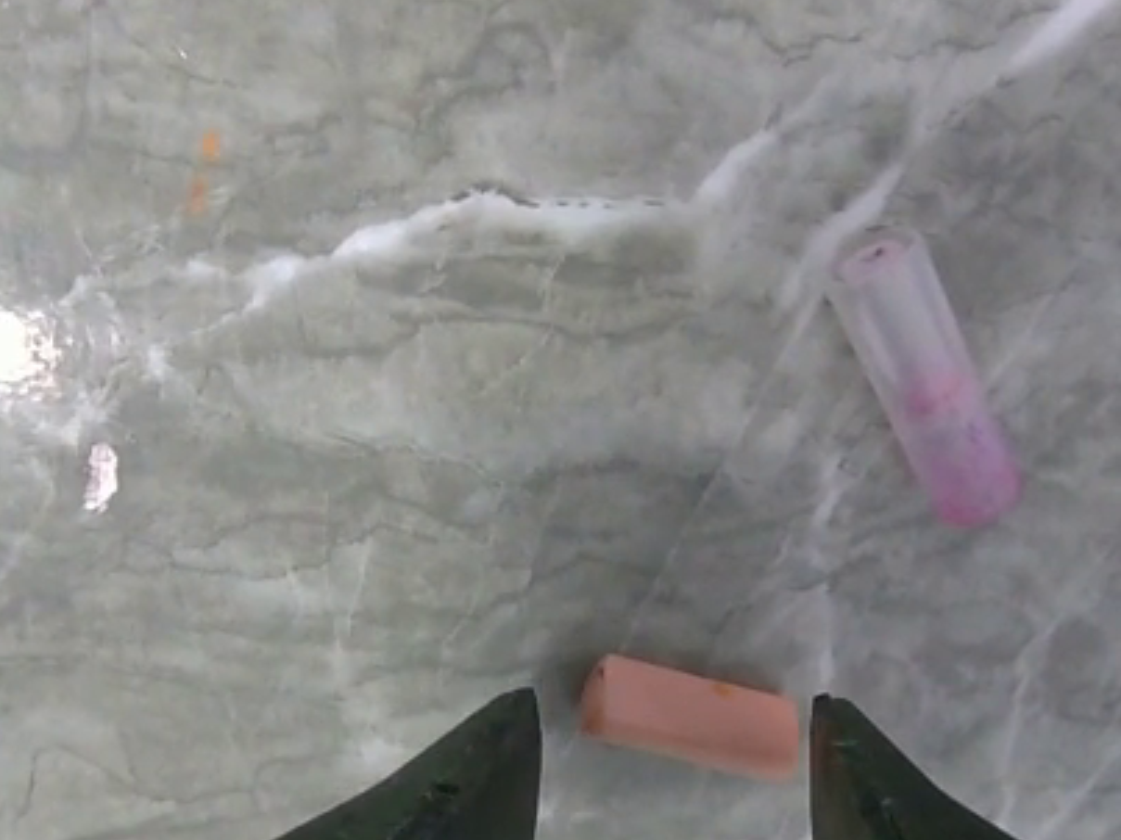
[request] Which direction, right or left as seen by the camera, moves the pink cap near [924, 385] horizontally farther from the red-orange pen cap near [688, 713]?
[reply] right
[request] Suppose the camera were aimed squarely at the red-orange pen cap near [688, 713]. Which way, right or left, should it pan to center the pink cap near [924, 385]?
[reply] right
